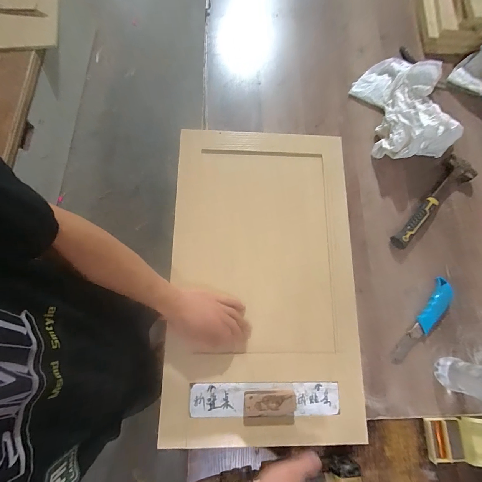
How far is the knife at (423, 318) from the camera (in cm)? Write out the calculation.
Edge pixels: (447, 280), (397, 364)
Actual size across the line of sight ≈ 20.6 cm
Size in pixels = √((447 − 397)² + (364 − 280)²) = 98 px
Focal length ≈ 250 px
Distance = focal length × actual size ÷ size in pixels = 250 × 20.6 ÷ 98 = 52.6 cm
